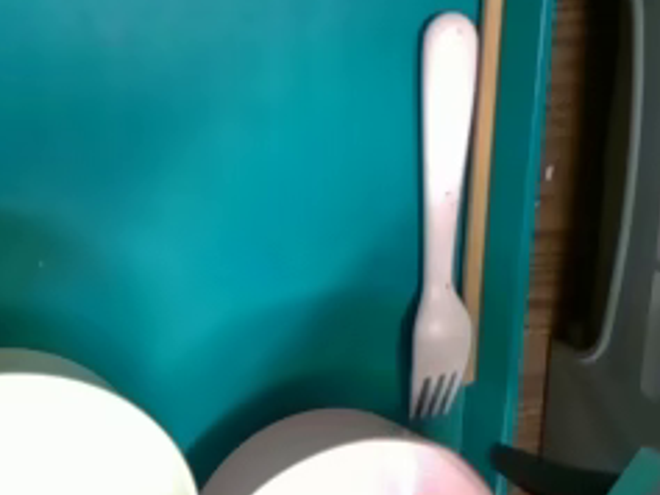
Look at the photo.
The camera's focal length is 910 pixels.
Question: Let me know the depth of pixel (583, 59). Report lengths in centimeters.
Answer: about 34.8 centimeters

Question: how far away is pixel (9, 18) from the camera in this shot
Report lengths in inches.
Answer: about 10.6 inches

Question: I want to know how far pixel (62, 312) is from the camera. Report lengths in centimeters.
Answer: about 30.3 centimeters

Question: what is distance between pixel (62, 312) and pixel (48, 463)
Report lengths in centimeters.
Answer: about 5.2 centimeters

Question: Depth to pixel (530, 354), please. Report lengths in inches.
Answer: about 15.1 inches

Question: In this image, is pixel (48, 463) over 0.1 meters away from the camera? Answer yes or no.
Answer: yes

